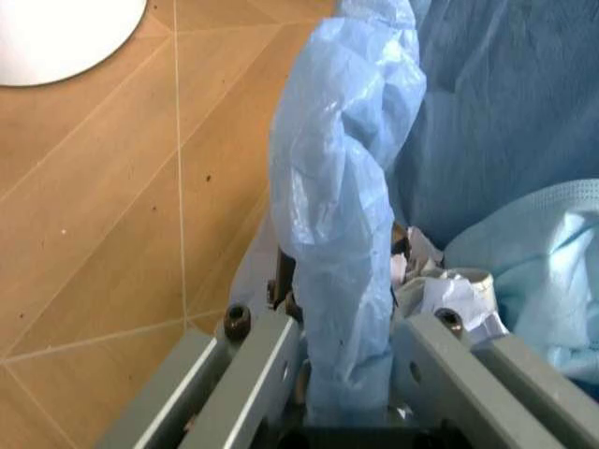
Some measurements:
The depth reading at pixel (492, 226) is 17.8 cm.
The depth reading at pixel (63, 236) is 39.9 cm.
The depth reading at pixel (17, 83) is 45.9 cm.
